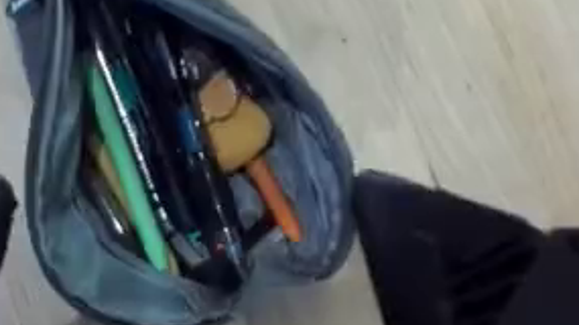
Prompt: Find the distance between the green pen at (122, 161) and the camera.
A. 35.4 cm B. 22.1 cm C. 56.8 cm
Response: A

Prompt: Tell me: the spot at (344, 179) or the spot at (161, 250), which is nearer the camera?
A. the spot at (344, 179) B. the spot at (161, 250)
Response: A

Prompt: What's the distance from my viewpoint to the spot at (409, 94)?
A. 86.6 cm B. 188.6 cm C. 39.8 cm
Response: C

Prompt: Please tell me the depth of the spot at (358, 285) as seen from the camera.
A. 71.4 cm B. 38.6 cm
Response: B

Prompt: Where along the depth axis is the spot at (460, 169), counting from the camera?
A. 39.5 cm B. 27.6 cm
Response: A

